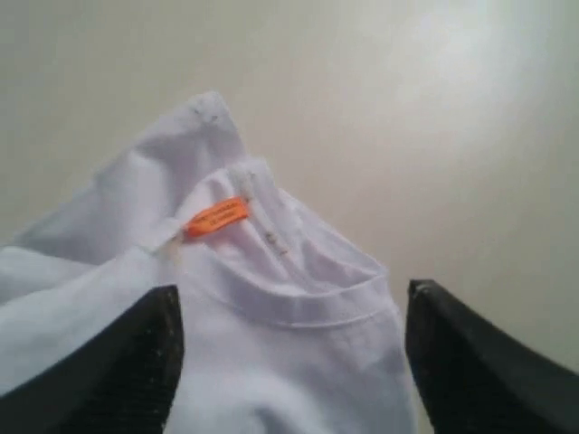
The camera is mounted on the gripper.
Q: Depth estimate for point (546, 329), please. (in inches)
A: 12.7 inches
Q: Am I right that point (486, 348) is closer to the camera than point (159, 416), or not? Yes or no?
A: Yes
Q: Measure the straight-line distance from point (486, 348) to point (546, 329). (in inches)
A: 11.5 inches
